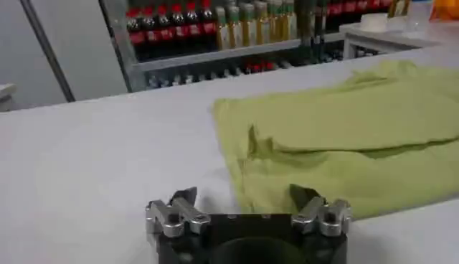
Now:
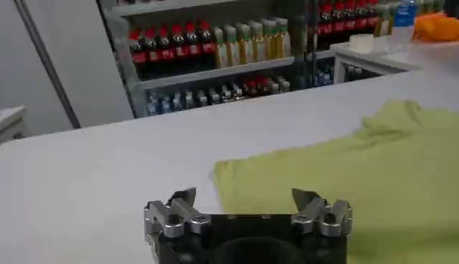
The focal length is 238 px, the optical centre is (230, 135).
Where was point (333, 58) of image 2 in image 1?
[342, 41]
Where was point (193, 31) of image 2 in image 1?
[194, 10]
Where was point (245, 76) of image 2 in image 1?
[249, 60]
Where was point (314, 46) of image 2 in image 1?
[322, 29]
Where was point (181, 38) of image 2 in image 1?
[180, 17]
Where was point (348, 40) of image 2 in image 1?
[359, 20]
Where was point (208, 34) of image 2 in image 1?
[209, 13]
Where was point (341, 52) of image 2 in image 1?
[352, 32]
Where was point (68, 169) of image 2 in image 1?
[43, 144]
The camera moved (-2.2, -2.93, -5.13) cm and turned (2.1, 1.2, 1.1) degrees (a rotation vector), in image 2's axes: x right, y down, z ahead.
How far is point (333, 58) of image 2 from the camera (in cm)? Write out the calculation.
Match in image 1: (342, 41)
Lens distortion: small
Without the rotation = (342, 41) rotated by (-2.1, -1.2, -1.1) degrees = (333, 50)
Shift in y = 50 − 58 = -8 px, too small to triangulate
Depth by eye ≈ 151.1 cm
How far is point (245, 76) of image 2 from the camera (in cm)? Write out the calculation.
Match in image 1: (249, 60)
Lens distortion: small
Without the rotation = (249, 60) rotated by (-2.1, -1.2, -1.1) degrees = (242, 69)
Shift in y = 69 − 76 = -7 px, too small to triangulate
Depth by eye ≈ 151.8 cm
